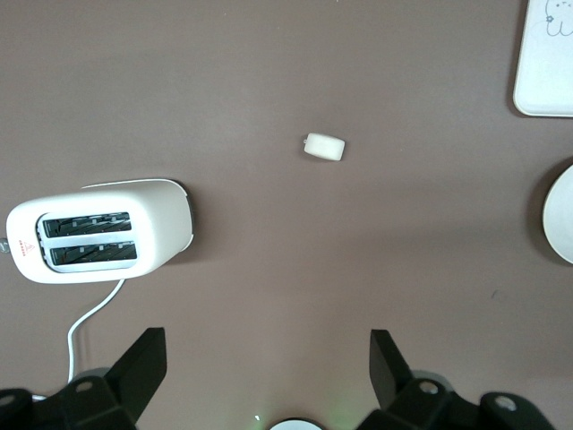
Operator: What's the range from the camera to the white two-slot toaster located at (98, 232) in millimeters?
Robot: around 491 millimeters
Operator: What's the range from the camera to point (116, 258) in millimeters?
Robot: around 500 millimeters
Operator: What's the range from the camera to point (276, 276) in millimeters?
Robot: around 645 millimeters
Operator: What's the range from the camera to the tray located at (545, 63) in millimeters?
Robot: around 545 millimeters
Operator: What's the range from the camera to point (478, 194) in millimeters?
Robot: around 595 millimeters
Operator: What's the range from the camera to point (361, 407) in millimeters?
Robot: around 688 millimeters
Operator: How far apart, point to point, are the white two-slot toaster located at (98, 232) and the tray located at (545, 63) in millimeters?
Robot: around 730 millimeters
